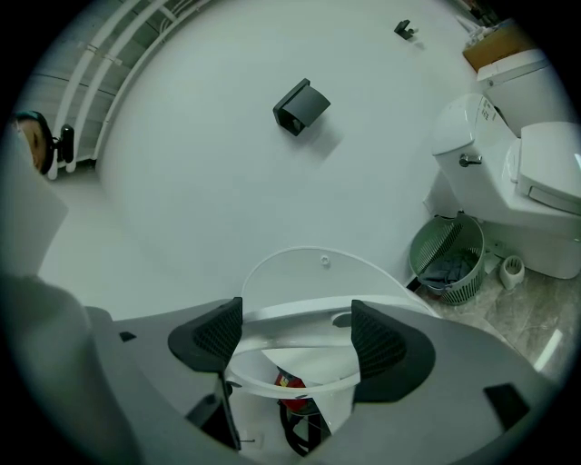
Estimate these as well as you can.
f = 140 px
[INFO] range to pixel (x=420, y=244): 557 millimeters
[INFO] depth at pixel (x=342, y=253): 236 millimeters
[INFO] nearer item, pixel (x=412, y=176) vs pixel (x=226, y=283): pixel (x=412, y=176)
